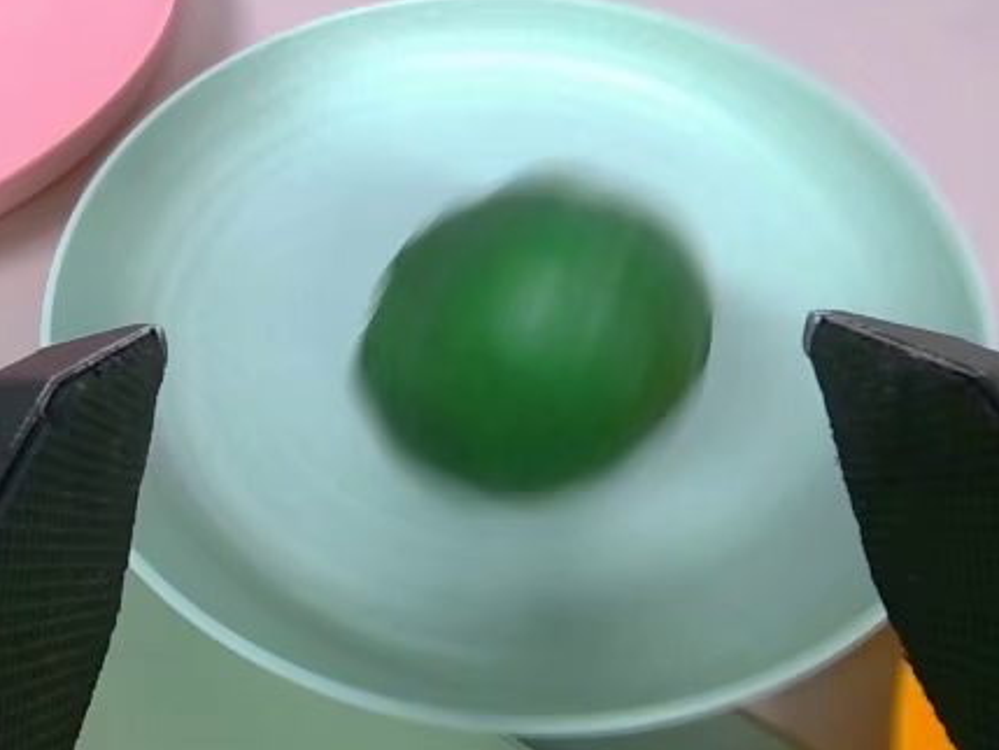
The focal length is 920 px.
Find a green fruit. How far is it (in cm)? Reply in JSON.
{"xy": [536, 334], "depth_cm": 16.8}
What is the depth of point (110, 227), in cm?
20.4
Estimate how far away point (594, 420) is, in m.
0.171
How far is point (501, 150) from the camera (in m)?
0.235
